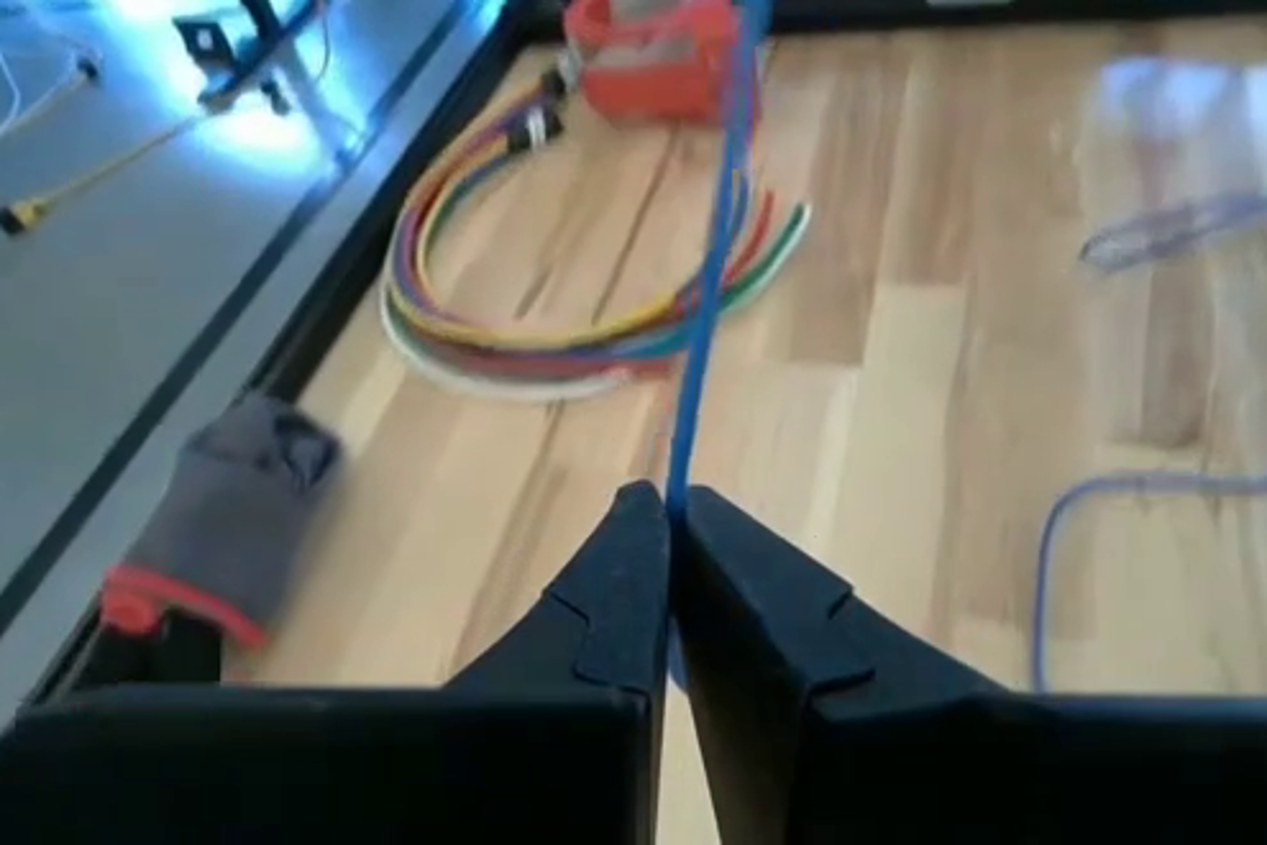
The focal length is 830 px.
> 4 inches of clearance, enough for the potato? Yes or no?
can't see any potato
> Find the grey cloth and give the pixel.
(249, 500)
